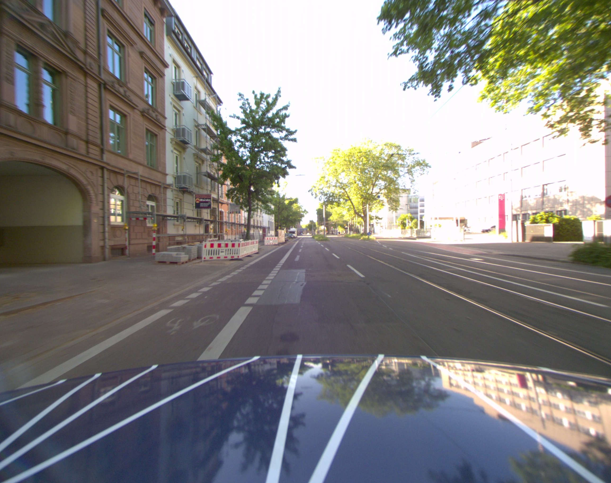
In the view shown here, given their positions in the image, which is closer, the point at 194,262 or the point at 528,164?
the point at 194,262

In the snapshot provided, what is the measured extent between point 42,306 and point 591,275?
48.9 ft

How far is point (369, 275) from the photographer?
26.9 feet

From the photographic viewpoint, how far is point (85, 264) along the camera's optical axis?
10.3m

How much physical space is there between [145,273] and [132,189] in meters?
6.19

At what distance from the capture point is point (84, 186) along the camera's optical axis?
9.98 metres

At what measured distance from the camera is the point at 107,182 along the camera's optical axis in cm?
1117

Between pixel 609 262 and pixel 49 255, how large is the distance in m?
23.1

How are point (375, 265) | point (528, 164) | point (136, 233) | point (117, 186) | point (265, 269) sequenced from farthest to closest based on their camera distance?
point (528, 164) → point (136, 233) → point (117, 186) → point (265, 269) → point (375, 265)

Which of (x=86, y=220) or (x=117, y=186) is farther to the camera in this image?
(x=117, y=186)

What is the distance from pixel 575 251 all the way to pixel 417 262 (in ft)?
24.0

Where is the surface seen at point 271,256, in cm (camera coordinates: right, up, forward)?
(-241, -102, 1709)

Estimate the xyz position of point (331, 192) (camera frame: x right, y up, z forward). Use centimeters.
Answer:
(551, 1041, 5126)

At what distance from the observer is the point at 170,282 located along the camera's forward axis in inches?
307

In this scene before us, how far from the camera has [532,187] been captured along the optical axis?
50.1 metres

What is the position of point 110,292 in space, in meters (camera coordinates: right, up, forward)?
(-5.44, -1.40, 6.66)

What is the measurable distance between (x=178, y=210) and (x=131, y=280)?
36.1 feet

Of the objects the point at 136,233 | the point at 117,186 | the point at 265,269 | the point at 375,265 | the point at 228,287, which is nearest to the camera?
the point at 228,287

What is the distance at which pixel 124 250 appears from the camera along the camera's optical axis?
12.5 metres

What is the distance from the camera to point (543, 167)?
155ft

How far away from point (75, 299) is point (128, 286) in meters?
1.49

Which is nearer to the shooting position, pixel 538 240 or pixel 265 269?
pixel 265 269

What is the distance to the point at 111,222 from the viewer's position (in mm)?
11950
